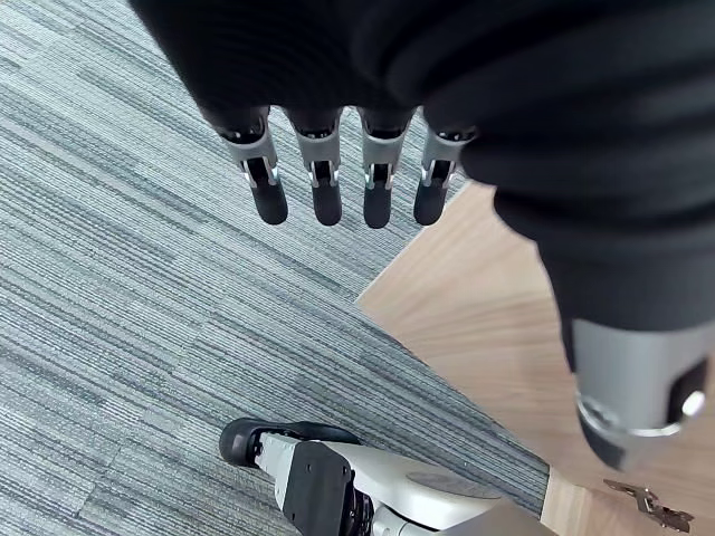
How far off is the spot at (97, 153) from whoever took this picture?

About 526 mm

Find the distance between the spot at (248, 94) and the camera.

About 68 mm

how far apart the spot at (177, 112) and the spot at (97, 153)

About 141 mm

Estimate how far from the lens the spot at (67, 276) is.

About 466 mm

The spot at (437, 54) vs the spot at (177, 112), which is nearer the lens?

The spot at (437, 54)

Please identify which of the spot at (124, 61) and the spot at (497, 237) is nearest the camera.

The spot at (497, 237)

